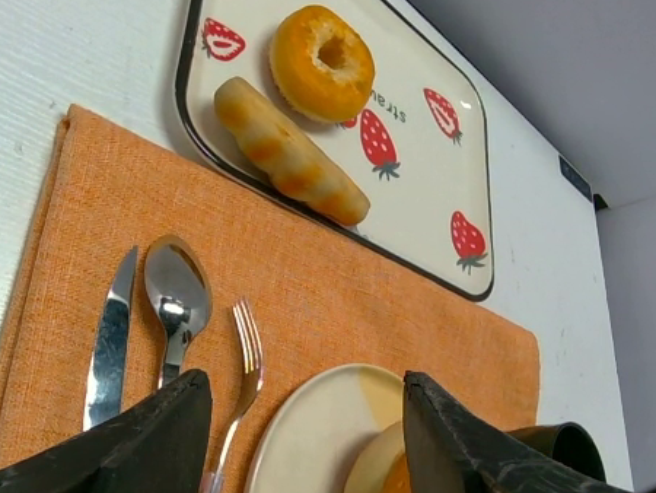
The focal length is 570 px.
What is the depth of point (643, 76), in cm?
69.6
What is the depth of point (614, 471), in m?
0.711
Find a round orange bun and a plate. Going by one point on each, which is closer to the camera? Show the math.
Round orange bun: at (322, 64), depth ≈ 40.8 cm
Plate: at (426, 115), depth ≈ 56.8 cm
Depths: 40.8 < 56.8
Answer: round orange bun
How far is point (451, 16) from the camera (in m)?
0.662
